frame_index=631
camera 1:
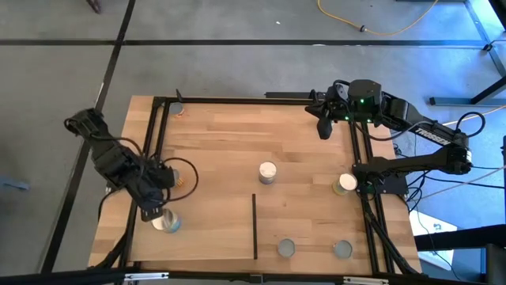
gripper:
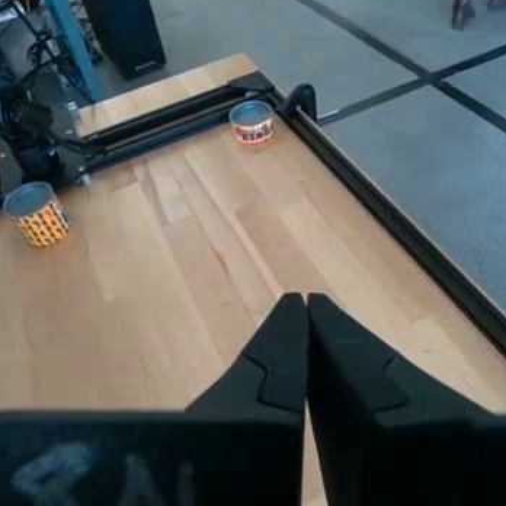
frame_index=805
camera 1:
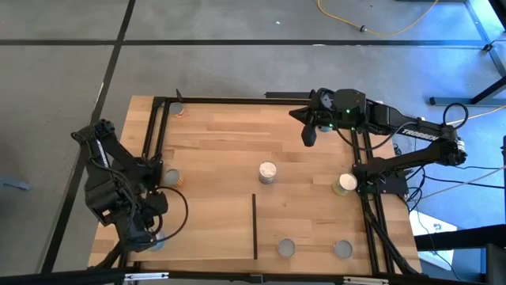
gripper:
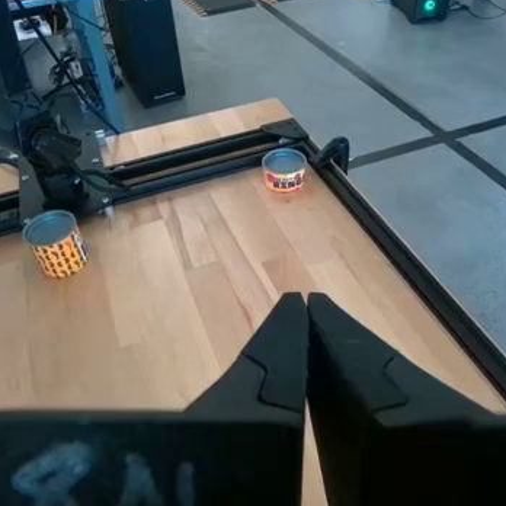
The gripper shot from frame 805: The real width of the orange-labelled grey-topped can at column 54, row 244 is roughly fifty-seven millimetres.
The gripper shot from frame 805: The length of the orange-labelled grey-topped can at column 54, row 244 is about eighty-seven millimetres.
